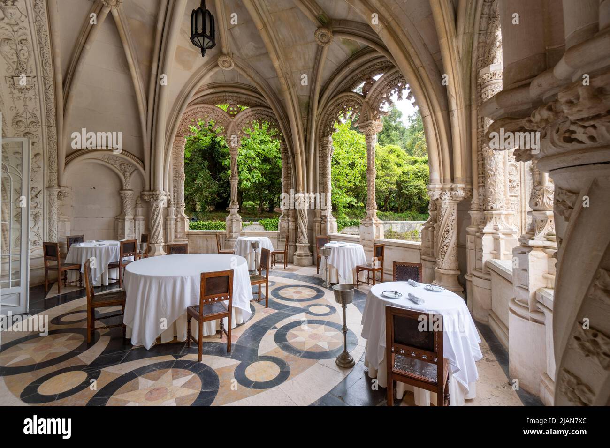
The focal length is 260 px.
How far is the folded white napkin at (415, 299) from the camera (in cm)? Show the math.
Endpoints: (407, 294), (424, 303)
Actual size ≈ 15.9 cm
Size in pixels = √((424 − 407)² + (303 − 294)²) = 19 px
Distance from the camera = focal length × actual size ÷ size in pixels = 260 × 15.9 ÷ 19 = 217.6 cm
